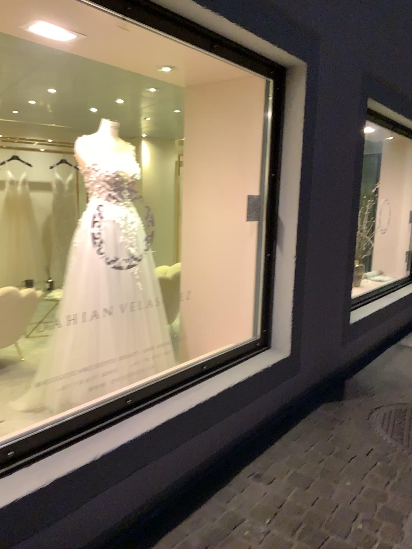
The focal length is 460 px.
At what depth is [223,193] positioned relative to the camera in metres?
2.92

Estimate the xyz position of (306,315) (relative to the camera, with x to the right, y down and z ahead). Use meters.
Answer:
(0.66, 0.30, 2.95)

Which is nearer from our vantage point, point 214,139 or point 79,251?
point 79,251

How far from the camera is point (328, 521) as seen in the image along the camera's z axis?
6.15 ft

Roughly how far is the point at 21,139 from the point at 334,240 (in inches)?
134

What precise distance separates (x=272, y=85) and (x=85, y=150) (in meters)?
1.14

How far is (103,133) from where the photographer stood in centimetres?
265

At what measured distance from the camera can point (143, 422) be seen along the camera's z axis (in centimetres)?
190

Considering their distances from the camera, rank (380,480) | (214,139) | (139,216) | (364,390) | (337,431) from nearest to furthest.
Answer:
1. (139,216)
2. (380,480)
3. (337,431)
4. (214,139)
5. (364,390)

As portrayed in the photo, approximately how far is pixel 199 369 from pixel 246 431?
17.5 inches

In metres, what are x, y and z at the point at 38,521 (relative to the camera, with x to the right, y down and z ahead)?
(-0.54, 0.82, 1.49)

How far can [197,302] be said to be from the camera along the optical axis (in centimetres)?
313

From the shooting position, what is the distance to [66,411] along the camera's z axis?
180cm

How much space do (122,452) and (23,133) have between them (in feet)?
13.0

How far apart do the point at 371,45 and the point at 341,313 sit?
1.96 metres

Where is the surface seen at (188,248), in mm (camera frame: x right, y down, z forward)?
(-113, -137, 3172)

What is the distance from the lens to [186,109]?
3070 mm

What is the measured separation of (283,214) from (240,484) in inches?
59.4

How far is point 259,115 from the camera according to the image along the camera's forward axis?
270 cm

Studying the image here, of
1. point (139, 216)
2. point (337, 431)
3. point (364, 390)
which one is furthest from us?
point (364, 390)

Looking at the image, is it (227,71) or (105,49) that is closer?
(105,49)

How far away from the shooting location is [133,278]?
2.36 metres
